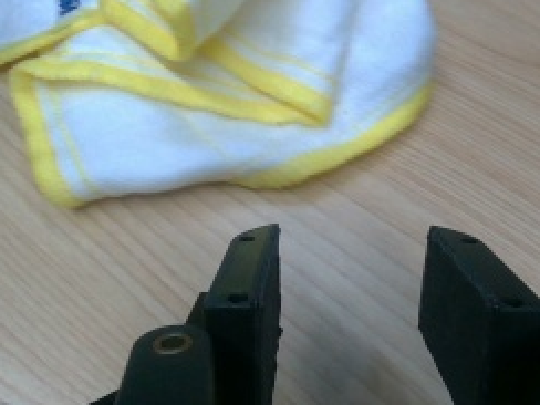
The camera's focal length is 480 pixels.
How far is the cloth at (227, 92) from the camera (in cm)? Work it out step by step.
True size ≈ 13.6 cm
Opposite edges: (14, 92), (428, 92)
Size in pixels = 428 − 14 = 414 px
Distance = focal length × true size / size in pixels = 480 × 13.6 / 414 = 15.8 cm
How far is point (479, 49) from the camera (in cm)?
18.9
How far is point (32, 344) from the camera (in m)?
0.125
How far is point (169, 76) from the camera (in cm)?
15.4
